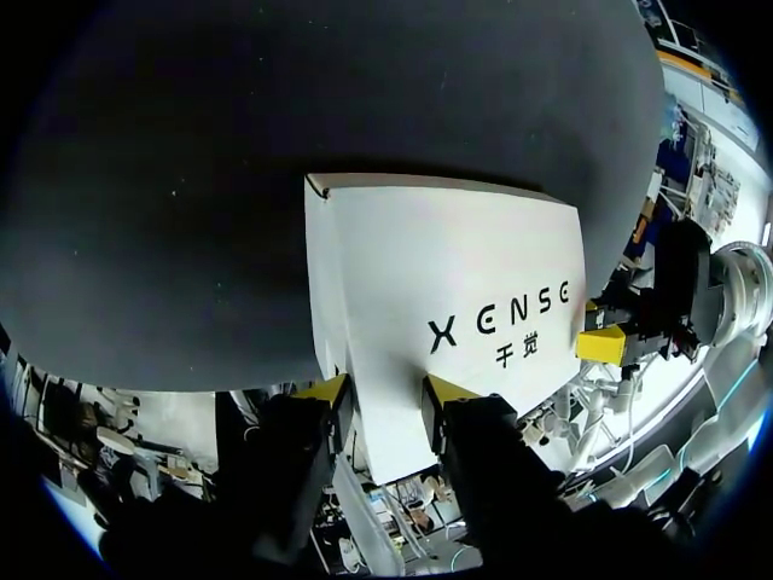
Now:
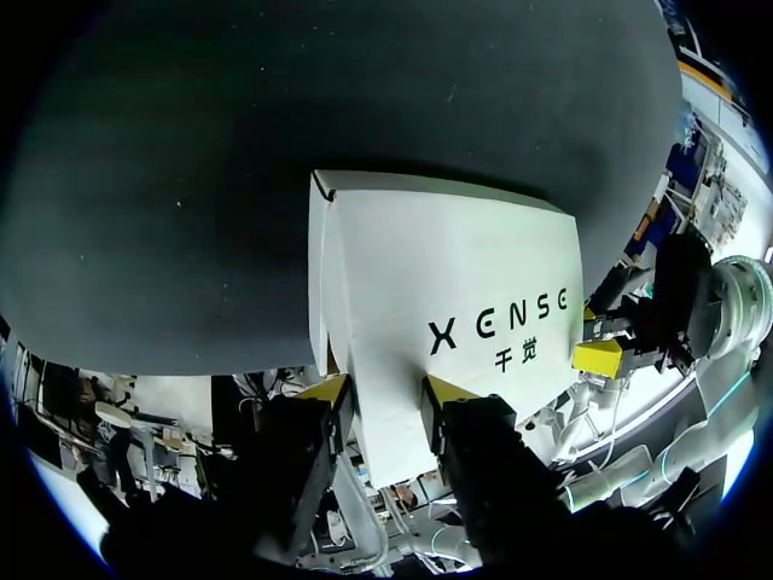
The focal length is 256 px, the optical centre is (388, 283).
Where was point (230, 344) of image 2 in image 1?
[229, 357]
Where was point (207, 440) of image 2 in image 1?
[212, 469]
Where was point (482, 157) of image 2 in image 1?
[477, 152]
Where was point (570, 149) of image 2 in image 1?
[562, 142]
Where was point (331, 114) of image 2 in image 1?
[328, 110]
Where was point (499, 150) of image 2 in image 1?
[493, 144]
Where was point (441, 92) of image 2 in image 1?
[432, 88]
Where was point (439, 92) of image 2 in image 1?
[430, 88]
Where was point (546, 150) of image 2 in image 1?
[538, 144]
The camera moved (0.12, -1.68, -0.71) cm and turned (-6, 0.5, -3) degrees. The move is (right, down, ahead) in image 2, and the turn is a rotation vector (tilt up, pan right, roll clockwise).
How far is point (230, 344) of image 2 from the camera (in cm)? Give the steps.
Match in image 1: (229, 357)
Lens distortion: too large to triangulate
Estimated depth ~ 18.3 cm
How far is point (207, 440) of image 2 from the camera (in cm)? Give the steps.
Match in image 1: (212, 469)
Lens distortion: too large to triangulate
Estimated depth ~ 212.1 cm
